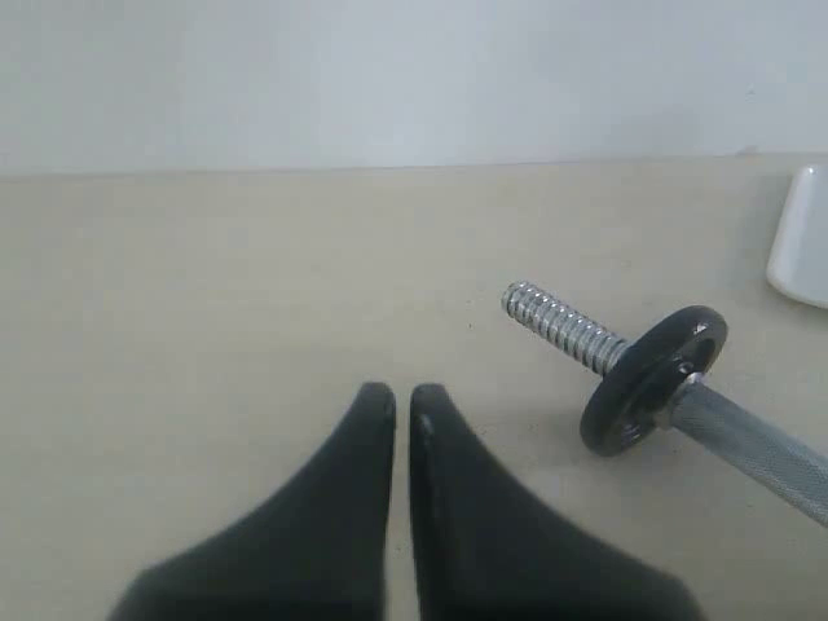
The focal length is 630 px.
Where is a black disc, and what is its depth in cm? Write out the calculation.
Pixel: (682, 346)
Endpoints: (587, 446), (712, 310)
Size in pixels = √((712 − 587)² + (446 − 310)²) = 185 px
True size ≈ 9.2 cm
Distance from the camera = focal length × true size ÷ size in pixels = 630 × 9.2 ÷ 185 = 31.3 cm
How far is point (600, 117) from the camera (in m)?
0.652
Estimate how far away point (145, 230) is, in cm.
58.6
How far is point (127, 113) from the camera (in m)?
0.660
